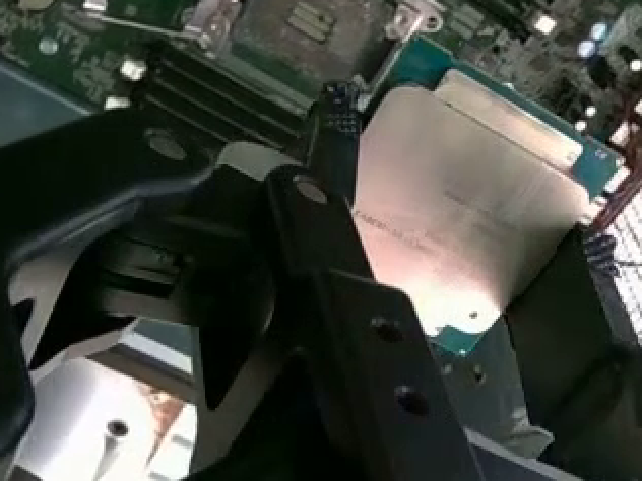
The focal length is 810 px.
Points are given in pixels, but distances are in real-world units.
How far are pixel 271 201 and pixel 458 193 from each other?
0.048 m

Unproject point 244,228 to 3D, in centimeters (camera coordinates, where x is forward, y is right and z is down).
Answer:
(10.8, -1.0, -0.2)

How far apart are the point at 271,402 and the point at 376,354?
0.64 inches

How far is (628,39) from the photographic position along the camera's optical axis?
361 mm

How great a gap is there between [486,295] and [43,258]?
0.089m

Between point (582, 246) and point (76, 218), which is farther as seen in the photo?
point (582, 246)

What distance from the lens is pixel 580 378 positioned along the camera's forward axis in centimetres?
12.4

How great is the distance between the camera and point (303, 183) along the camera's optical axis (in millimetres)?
112

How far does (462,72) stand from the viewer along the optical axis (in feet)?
0.437

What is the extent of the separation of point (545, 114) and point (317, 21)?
0.246 meters

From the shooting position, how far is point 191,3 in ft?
1.215

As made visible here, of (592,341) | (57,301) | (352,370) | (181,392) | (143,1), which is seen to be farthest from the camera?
(143,1)

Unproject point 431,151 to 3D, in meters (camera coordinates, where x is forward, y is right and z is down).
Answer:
(0.139, 0.019, -0.015)

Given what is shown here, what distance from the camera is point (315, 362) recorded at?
8.4 centimetres

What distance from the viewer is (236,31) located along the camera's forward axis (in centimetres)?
37.2

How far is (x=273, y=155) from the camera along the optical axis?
12.6 cm

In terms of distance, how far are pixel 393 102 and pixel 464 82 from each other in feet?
0.041

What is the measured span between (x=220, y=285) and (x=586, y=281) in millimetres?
63

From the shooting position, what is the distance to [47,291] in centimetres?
9.2

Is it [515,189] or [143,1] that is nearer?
[515,189]

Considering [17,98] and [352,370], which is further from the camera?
[17,98]

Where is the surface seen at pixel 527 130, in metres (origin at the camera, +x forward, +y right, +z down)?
(0.138, 0.036, -0.019)

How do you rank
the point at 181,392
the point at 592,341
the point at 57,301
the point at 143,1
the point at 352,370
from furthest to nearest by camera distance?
the point at 143,1 > the point at 181,392 > the point at 592,341 > the point at 57,301 > the point at 352,370
